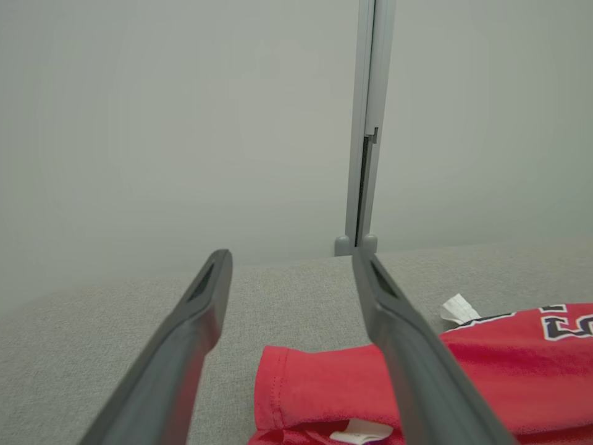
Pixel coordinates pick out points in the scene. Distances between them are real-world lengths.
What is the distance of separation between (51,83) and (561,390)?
829mm

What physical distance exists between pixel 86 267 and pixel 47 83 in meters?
0.410

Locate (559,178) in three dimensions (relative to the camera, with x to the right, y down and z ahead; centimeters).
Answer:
(70.8, -11.8, 78.9)

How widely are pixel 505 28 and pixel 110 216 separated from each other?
946mm

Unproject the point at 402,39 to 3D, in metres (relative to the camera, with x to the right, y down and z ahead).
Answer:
(0.213, -0.369, 0.614)

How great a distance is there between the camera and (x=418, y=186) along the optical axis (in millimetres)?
754

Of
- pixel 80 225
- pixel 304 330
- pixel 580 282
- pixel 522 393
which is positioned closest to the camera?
pixel 522 393

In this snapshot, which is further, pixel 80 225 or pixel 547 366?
pixel 80 225

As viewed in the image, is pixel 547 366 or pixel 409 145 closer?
pixel 547 366

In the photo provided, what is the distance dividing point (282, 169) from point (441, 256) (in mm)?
392

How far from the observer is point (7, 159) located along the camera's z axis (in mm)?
602

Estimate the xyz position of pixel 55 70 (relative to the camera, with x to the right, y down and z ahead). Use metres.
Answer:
(-0.445, -0.282, 0.557)

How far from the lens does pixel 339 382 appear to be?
0.197m

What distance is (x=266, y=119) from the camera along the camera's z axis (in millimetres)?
648

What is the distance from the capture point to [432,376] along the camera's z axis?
6.1 cm

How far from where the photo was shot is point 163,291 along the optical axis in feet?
1.260

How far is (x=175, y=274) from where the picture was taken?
0.429m

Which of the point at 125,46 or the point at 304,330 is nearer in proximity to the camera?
the point at 304,330

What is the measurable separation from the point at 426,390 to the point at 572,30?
3.068 feet

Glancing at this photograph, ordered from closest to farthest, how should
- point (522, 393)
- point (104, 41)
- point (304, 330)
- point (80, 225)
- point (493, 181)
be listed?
point (522, 393) < point (304, 330) < point (104, 41) < point (80, 225) < point (493, 181)

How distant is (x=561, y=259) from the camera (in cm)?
42.2

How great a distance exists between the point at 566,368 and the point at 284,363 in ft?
0.668

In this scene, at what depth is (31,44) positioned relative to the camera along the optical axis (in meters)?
0.533
